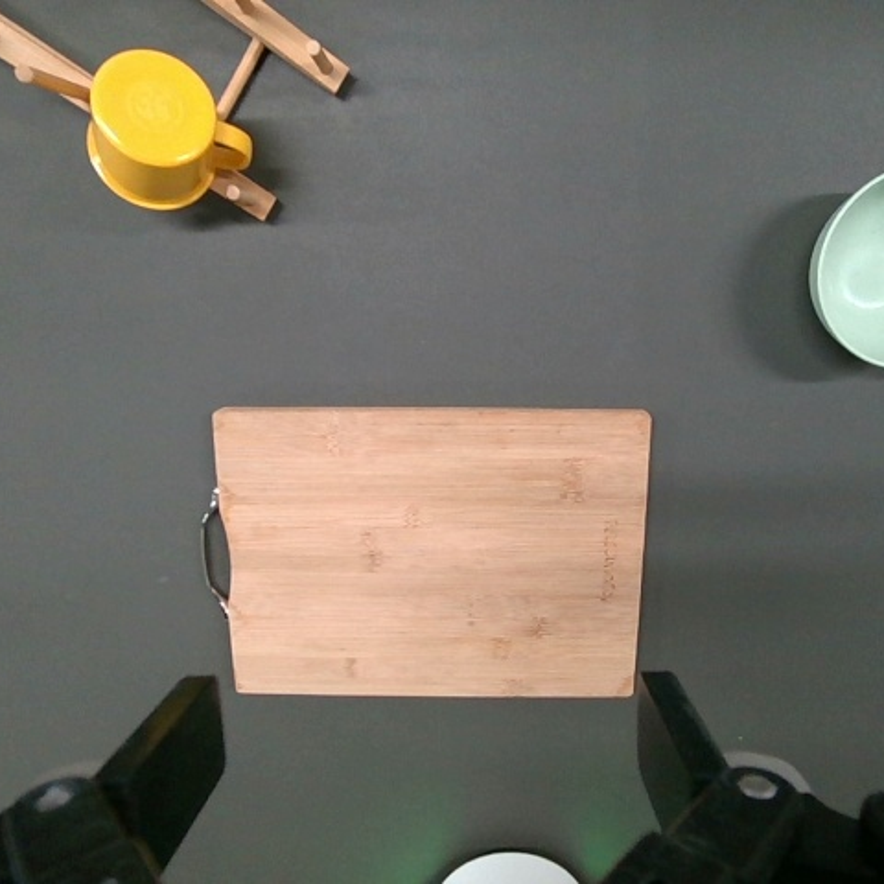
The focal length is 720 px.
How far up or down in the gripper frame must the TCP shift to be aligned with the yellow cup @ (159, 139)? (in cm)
up by 22.0

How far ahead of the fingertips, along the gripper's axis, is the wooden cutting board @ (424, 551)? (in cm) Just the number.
39.7

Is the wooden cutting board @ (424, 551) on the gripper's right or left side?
left

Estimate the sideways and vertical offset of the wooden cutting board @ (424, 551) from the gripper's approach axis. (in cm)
left by 3.2, then down by 5.3

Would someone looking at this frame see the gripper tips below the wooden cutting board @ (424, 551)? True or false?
true

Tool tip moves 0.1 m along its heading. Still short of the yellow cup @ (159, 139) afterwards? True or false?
true

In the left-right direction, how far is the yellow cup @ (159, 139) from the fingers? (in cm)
left by 17.4

